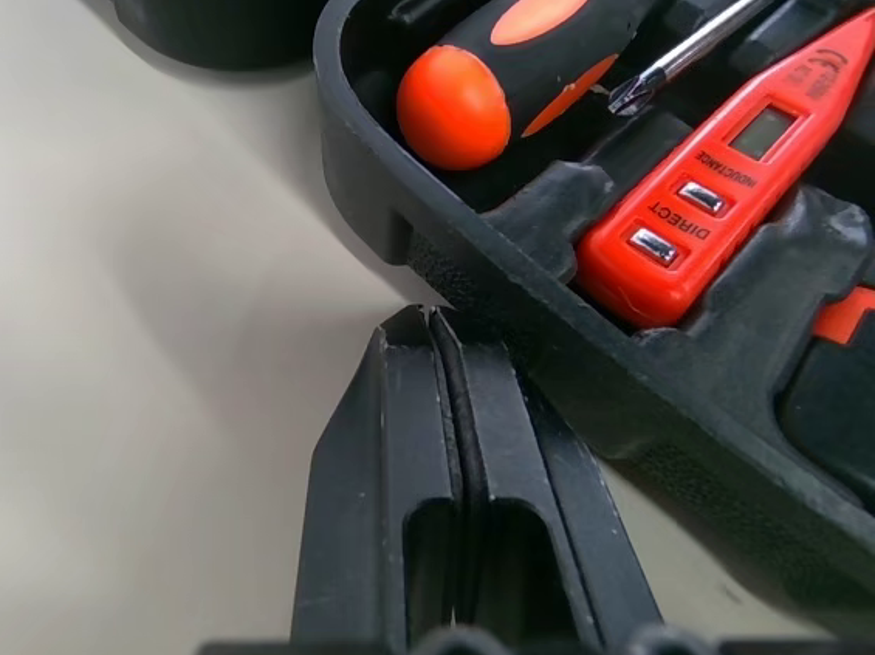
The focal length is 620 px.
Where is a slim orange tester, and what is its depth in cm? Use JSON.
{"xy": [652, 256], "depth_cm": 9.9}
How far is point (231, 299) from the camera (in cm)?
10.5
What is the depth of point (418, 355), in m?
0.074
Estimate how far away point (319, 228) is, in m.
0.113
